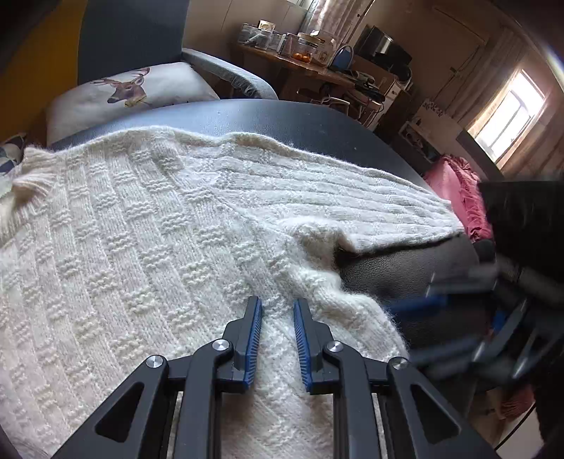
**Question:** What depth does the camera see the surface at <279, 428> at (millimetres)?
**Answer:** From the viewpoint of this photo, the surface at <279, 428> is 86 mm away.

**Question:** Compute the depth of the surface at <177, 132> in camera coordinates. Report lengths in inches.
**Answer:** The camera is separated from the surface at <177, 132> by 6.5 in.

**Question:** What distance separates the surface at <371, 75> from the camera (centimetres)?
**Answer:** In camera coordinates, the surface at <371, 75> has a depth of 136.0 cm.

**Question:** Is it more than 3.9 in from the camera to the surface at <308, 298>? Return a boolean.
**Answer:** True

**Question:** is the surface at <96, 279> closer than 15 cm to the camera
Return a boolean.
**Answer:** True

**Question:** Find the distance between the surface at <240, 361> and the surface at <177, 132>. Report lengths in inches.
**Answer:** The vector from the surface at <240, 361> to the surface at <177, 132> has a length of 7.4 in.

